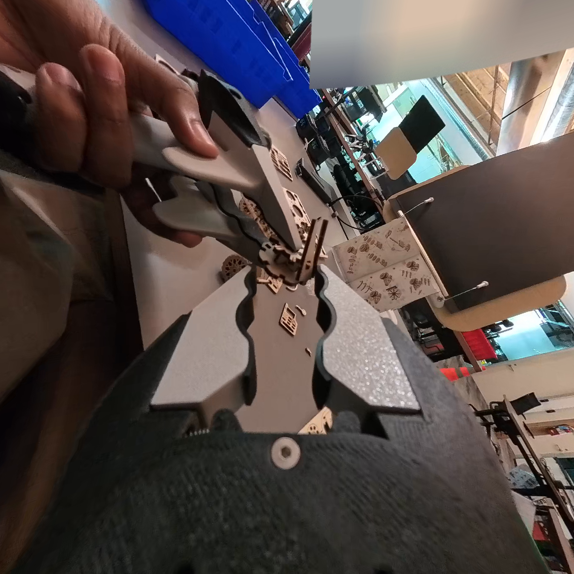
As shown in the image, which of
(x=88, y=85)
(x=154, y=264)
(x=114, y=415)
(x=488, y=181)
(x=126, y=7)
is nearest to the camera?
(x=114, y=415)

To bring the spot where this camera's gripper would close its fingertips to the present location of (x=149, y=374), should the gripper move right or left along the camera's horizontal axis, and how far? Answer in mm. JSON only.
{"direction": "left", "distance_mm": 40}

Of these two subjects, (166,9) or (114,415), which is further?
(166,9)

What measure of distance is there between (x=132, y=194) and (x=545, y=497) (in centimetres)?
531.5

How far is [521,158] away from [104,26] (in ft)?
2.488

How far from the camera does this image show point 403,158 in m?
1.821

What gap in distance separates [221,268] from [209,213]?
111 millimetres

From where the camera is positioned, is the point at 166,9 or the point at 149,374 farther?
the point at 166,9

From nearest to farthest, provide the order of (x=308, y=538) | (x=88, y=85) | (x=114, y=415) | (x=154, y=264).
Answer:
1. (x=308, y=538)
2. (x=114, y=415)
3. (x=88, y=85)
4. (x=154, y=264)

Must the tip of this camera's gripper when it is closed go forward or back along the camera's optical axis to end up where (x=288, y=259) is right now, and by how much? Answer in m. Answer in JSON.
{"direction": "back", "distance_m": 0.026}

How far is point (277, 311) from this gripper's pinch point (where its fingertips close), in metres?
0.161

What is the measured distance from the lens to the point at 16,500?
0.351ft

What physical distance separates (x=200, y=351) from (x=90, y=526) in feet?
0.138

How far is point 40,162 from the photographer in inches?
4.62

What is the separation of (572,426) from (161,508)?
7.481 m

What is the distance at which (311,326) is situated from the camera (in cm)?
35.1

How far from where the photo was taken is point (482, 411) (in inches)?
139.15

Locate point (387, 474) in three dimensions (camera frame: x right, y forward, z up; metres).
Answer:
(0.020, 0.047, -0.037)

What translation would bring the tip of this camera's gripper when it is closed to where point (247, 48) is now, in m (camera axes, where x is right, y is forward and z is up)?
(-0.079, 0.323, 0.458)

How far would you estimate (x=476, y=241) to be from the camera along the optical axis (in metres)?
0.502

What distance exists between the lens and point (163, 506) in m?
0.043

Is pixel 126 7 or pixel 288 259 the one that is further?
pixel 126 7

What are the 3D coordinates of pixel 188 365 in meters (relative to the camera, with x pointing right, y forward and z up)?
(-0.030, 0.073, -0.024)

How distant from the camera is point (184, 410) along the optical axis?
0.203ft

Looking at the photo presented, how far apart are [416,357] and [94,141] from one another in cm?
16.6

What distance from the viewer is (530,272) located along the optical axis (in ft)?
1.544

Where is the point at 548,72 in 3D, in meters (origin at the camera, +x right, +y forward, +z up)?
(3.265, 3.011, 2.678)
